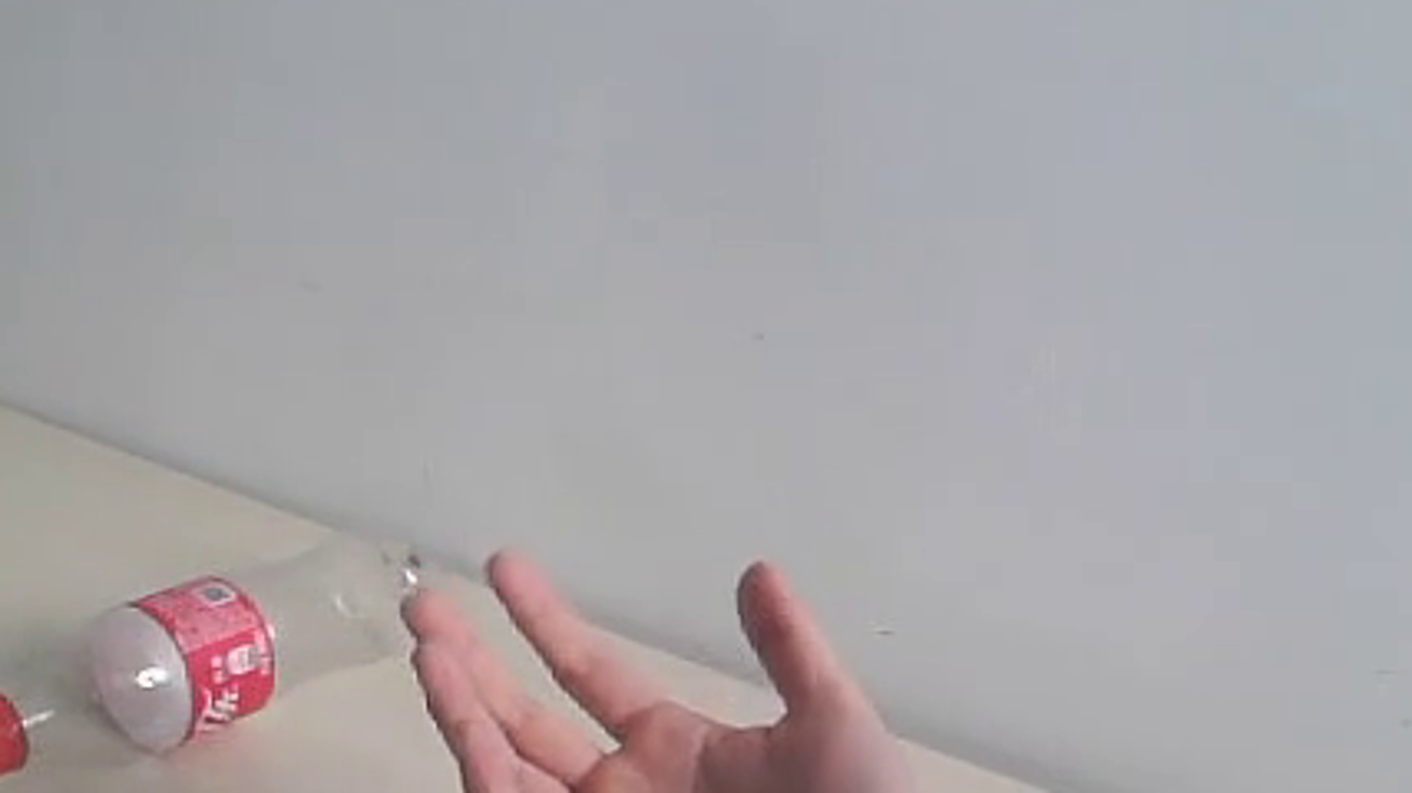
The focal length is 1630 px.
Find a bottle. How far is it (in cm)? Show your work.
Pixel: (193, 659)
Opposite edges: (153, 594), (211, 727)
Span in the image = √((211 − 153)² + (727 − 594)²) = 145 px
Actual span ≈ 5.7 cm
Distance from the camera = focal length × actual span ÷ span in the image = 1630 × 5.7 ÷ 145 = 64.1 cm
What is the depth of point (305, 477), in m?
0.86
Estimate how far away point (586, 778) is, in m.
0.44
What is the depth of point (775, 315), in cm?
70.7
